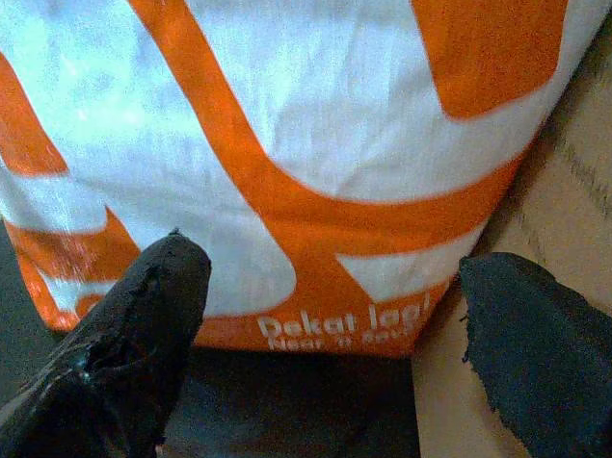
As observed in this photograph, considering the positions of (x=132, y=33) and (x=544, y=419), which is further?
(x=132, y=33)

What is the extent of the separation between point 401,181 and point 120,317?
0.121 m

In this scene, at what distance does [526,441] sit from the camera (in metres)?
0.075

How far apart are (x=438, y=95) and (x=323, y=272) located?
0.325ft

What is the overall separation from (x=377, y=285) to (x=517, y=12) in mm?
131

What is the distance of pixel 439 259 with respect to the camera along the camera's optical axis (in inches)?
7.73

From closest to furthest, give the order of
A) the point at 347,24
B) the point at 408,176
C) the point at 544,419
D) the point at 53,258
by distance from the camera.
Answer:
the point at 544,419 → the point at 347,24 → the point at 408,176 → the point at 53,258

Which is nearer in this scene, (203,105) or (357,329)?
(203,105)

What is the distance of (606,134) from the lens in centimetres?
13.3

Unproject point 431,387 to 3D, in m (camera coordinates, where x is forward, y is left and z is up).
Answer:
(0.237, -0.077, -0.097)

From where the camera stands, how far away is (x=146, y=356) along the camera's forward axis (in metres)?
0.066

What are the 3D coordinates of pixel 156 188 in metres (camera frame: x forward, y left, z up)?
(0.168, 0.065, 0.018)

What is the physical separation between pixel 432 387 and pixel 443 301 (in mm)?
52

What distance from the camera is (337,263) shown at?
19.0 centimetres

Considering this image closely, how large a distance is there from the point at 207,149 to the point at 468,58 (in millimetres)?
99

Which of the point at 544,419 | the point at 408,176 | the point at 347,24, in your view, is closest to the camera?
the point at 544,419

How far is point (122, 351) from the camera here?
6.1cm

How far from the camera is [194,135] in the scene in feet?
0.492

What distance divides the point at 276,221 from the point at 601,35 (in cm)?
14.6

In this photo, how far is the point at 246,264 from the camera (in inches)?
7.61

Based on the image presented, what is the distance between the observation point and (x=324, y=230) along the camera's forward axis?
0.576ft

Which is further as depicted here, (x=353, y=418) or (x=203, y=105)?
(x=353, y=418)

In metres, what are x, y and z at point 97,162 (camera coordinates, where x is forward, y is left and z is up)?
(0.164, 0.089, 0.028)
